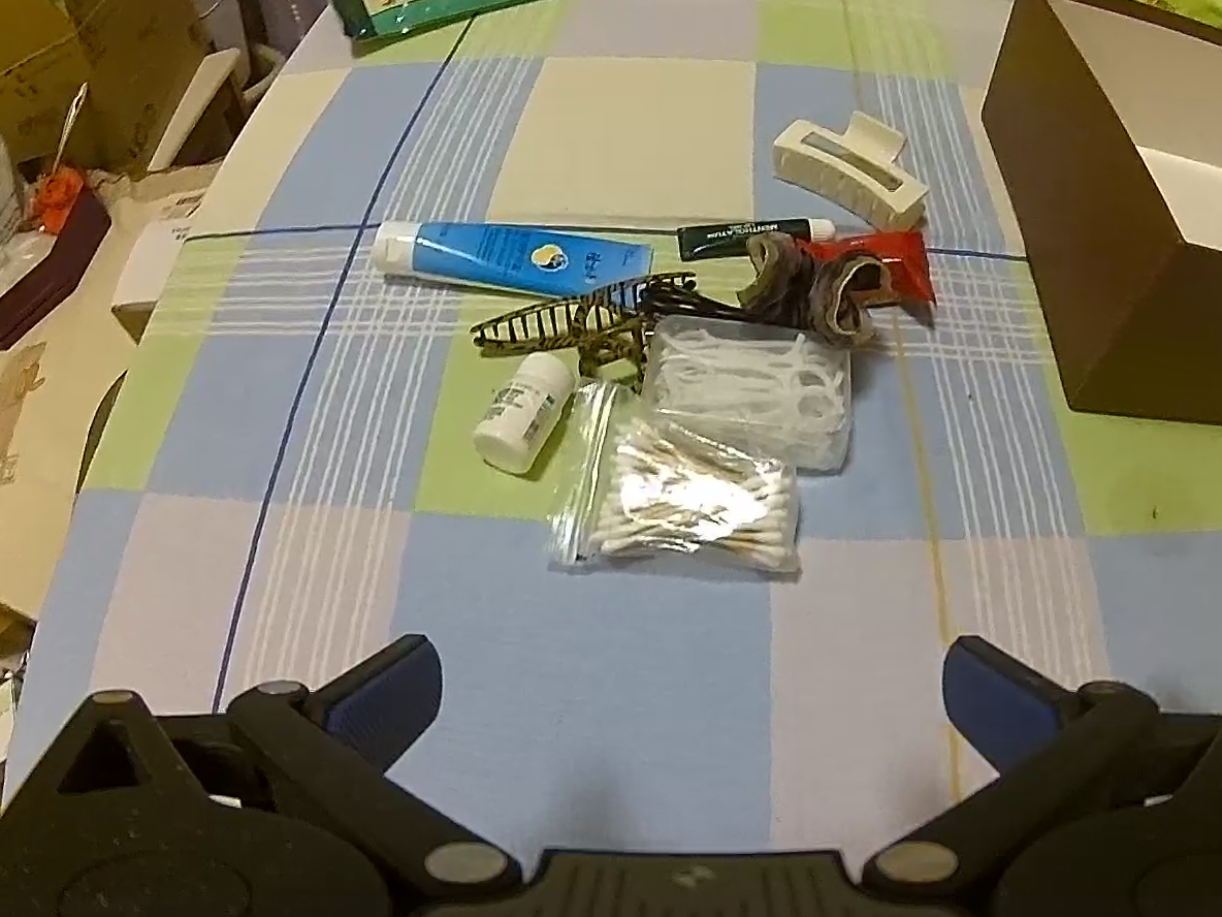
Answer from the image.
The estimated width of the white pill bottle is 0.03 metres.
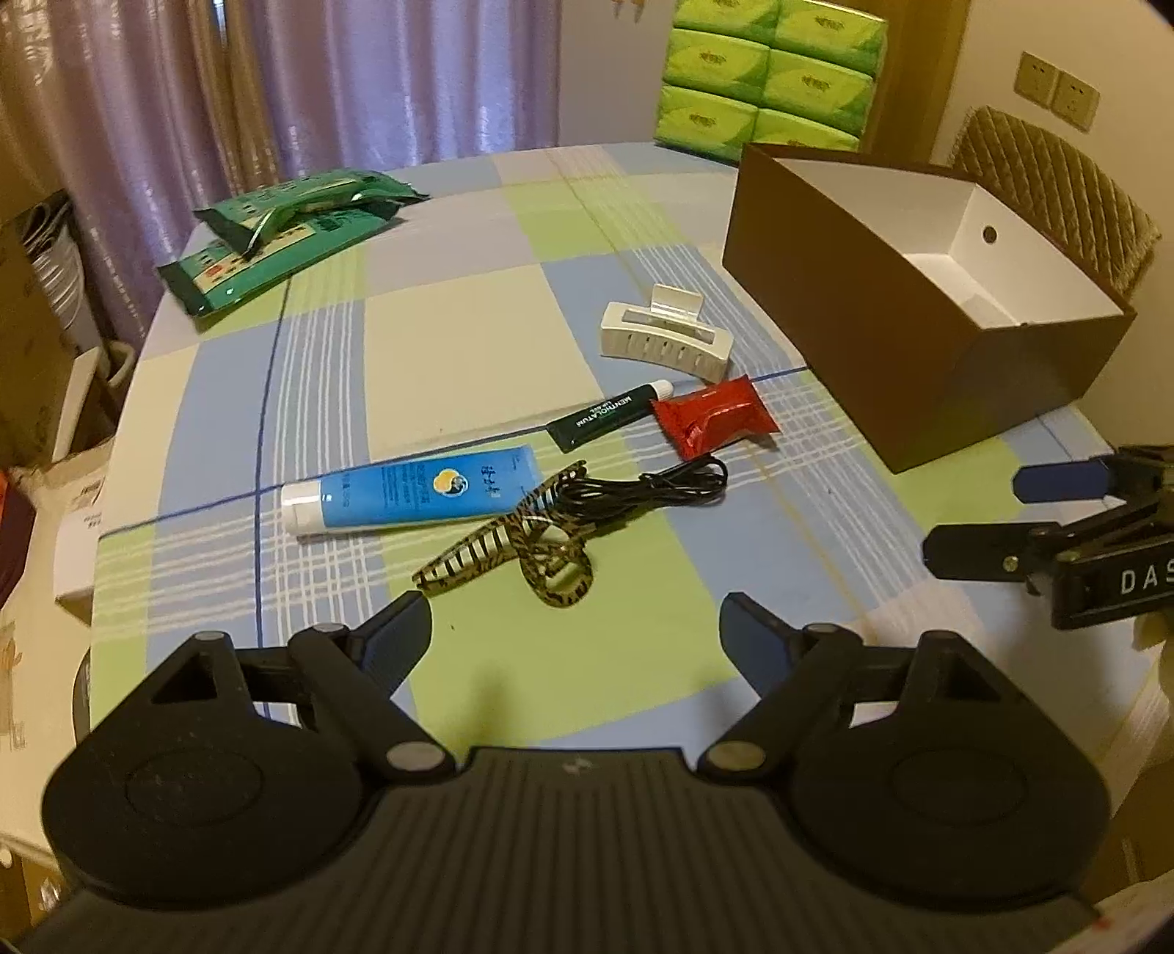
The estimated width of the red packet seen at (x=727, y=412) is 0.03 metres.
